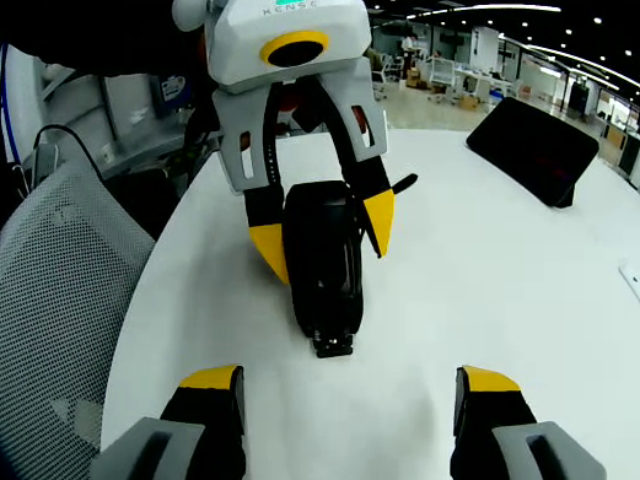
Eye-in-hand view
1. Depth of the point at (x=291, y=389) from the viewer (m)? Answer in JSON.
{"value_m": 0.148}
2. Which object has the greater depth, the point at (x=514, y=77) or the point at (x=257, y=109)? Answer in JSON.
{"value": "point at (x=514, y=77)"}
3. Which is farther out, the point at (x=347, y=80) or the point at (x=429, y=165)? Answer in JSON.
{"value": "point at (x=429, y=165)"}
